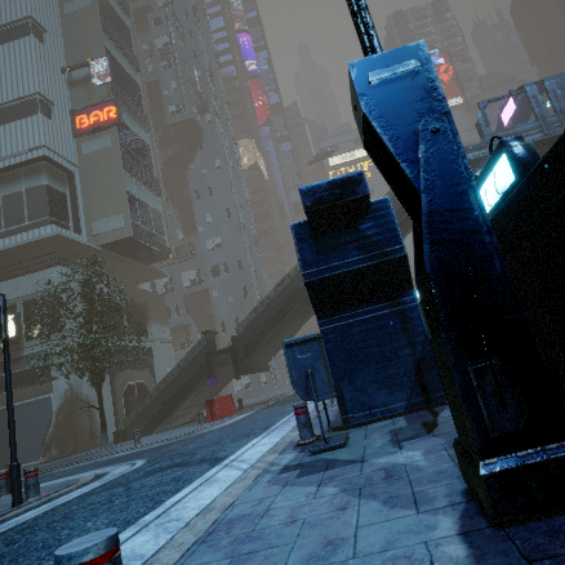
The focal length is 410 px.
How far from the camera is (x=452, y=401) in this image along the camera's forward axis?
106 inches

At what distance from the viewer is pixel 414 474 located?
11.4ft

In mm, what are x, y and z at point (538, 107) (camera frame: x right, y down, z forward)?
(12945, -8813, 19180)

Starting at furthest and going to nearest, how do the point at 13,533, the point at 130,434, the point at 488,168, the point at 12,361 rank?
the point at 12,361 > the point at 130,434 > the point at 13,533 > the point at 488,168

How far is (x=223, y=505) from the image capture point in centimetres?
417

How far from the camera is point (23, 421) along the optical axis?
2371 centimetres

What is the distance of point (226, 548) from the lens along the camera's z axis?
10.0 feet

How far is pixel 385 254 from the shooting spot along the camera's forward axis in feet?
21.4

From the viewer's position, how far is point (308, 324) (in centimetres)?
7810

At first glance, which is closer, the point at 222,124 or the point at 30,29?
the point at 30,29

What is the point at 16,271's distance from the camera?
27.7m

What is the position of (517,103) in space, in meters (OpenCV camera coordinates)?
(14.17, -10.72, 22.94)

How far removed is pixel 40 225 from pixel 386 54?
27872 millimetres

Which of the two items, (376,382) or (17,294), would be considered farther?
(17,294)

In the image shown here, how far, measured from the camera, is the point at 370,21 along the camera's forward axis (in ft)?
9.70

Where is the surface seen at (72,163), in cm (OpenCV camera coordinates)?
(-1369, -803, 2879)

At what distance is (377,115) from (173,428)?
20.8 meters

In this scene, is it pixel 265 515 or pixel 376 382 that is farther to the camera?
pixel 376 382

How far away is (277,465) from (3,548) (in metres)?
3.17

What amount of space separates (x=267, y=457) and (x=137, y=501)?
5.72ft

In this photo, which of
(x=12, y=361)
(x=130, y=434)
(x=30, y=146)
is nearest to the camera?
(x=130, y=434)

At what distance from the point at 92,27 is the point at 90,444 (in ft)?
94.2

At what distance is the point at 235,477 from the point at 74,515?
89.4 inches
